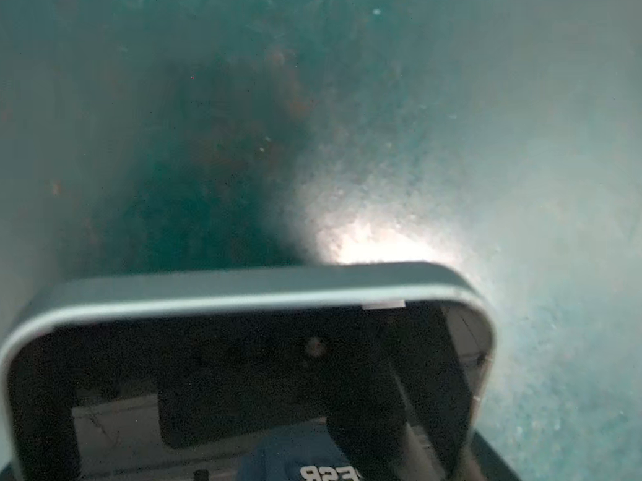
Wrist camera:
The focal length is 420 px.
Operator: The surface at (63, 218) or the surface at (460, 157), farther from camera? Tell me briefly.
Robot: The surface at (460, 157) sits farther back.
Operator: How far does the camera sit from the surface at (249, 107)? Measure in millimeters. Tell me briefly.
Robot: Close to 99 millimeters.
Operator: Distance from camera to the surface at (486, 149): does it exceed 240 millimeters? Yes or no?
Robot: no
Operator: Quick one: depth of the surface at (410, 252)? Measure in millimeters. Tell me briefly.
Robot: Estimated at 125 millimeters.
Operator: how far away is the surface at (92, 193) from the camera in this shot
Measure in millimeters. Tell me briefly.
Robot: About 93 millimeters.
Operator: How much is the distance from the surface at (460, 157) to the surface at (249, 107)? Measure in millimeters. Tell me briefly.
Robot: About 60 millimeters.
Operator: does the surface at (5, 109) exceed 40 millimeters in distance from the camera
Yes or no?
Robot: yes
